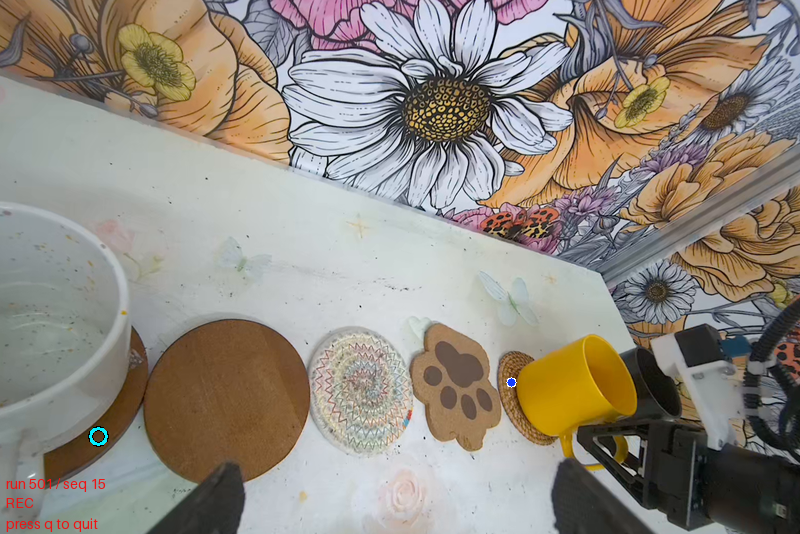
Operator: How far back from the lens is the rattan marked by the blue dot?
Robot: About 42.6 cm from the camera.
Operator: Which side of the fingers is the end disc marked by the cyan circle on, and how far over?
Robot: My estimate is 17.4 cm to the left.
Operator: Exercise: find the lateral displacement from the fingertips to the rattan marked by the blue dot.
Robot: 13.9 cm to the right.
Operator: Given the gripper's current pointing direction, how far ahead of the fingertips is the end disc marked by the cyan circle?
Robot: 8.6 cm.
